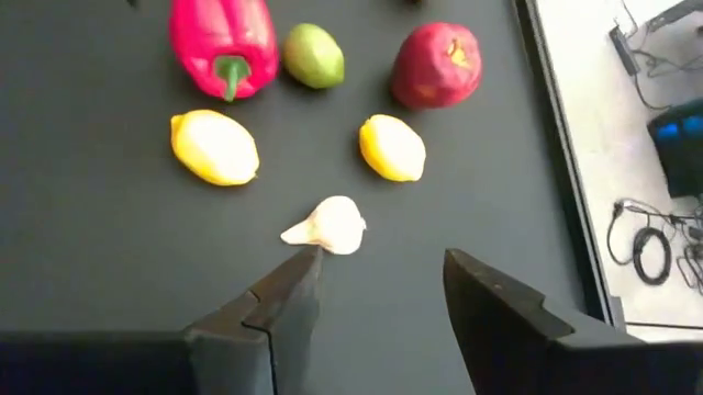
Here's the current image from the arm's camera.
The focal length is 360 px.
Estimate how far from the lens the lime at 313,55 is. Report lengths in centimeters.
Roughly 29.9 centimetres
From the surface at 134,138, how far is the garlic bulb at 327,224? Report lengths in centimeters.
Roughly 16.5 centimetres
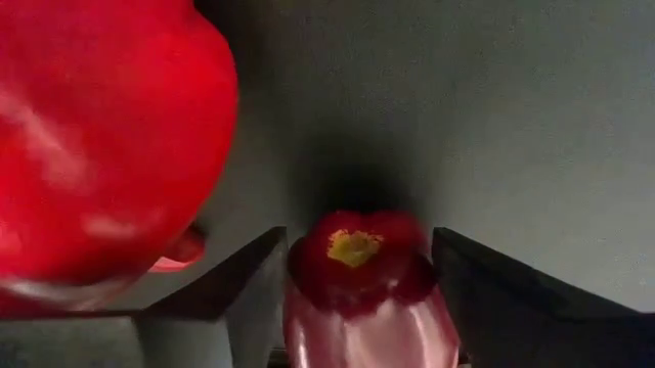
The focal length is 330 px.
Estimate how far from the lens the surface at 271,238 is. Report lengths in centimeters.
Roughly 9.4 centimetres
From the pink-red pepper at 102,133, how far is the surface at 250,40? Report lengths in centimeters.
Roughly 5.4 centimetres
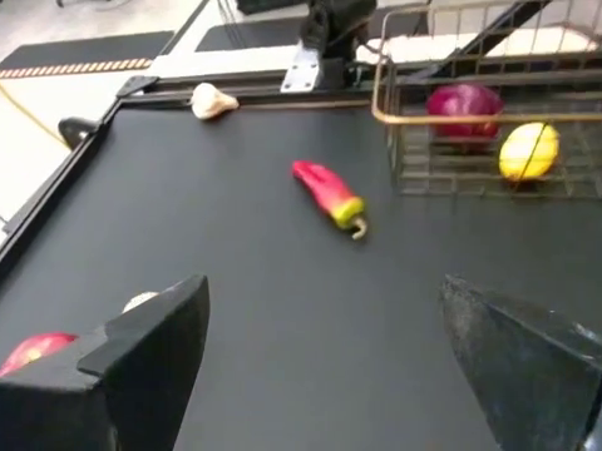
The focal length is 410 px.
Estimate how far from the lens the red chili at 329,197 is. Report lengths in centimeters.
Roughly 43.4 centimetres
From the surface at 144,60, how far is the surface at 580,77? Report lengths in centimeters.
Roughly 280.9 centimetres
